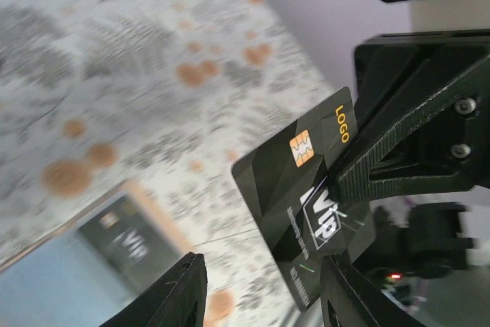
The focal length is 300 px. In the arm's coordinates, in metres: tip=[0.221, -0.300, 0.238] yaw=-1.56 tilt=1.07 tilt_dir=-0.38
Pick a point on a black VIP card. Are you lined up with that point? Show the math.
Black VIP card: pixel (134, 248)
Going straight down, the gripper lands at: (122, 307)
Gap right in the image: about 0.001 m
Gap up in the image: about 0.052 m
Image right, in the arm's axes = (cos(yaw), sin(yaw)) = (cos(-1.56), sin(-1.56)) = (0.011, -1.000)
Image up, in the arm's axes = (-sin(yaw), cos(yaw)) = (1.000, 0.011)
Move = gap right * image right + gap up * image up = 0.001 * (0.011, -1.000) + 0.052 * (1.000, 0.011) = (0.052, 0.000) m
Target = tip + move = (0.221, -0.300) + (0.052, 0.000) = (0.273, -0.300) m
Length of the move = sqrt(0.052^2 + 0.000^2) = 0.052 m
Lined up (within 0.02 m)? 0.052 >= 0.02, so no
